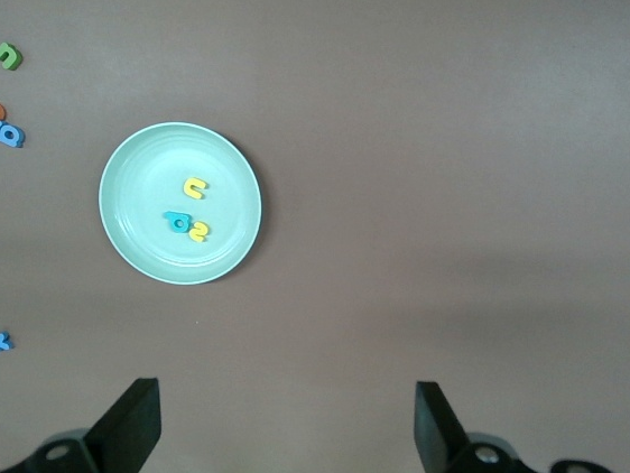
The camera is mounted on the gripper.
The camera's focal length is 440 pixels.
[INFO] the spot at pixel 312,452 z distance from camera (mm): 618
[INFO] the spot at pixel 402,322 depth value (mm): 574
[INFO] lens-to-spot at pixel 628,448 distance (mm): 601
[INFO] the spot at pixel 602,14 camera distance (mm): 492
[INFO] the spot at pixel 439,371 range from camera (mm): 587
